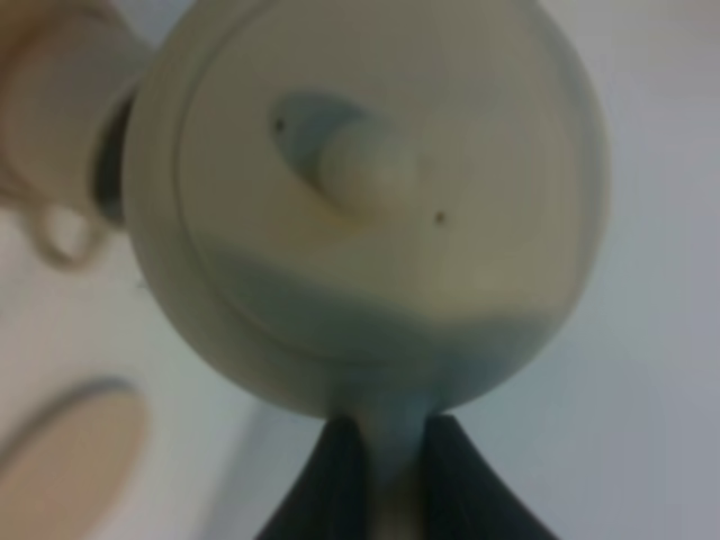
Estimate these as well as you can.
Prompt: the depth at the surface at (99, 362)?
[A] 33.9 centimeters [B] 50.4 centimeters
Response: [A]

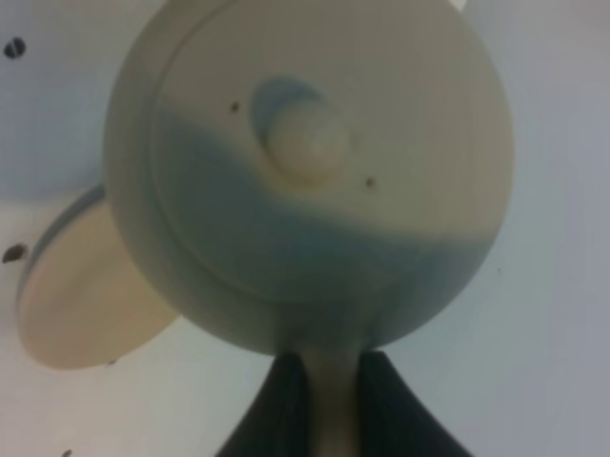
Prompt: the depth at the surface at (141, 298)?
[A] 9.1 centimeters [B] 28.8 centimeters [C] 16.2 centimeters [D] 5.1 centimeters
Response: [B]

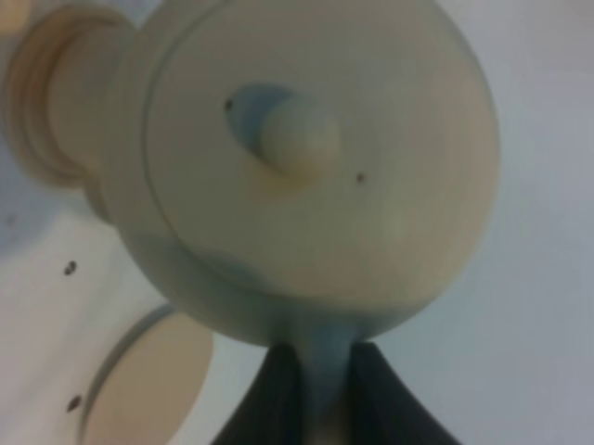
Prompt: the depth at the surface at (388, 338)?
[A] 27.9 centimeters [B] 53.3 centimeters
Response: [B]

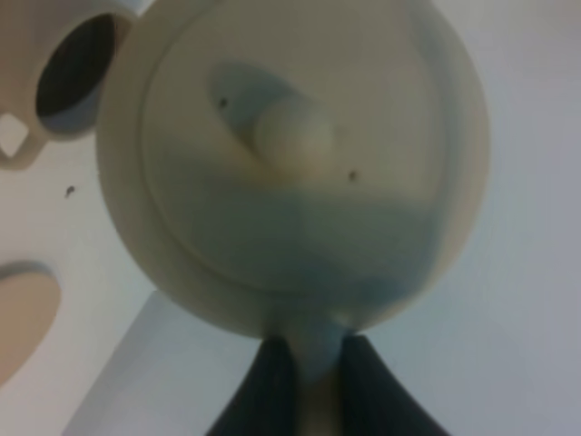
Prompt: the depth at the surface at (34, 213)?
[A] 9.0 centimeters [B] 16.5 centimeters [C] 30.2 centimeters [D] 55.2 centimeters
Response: [C]

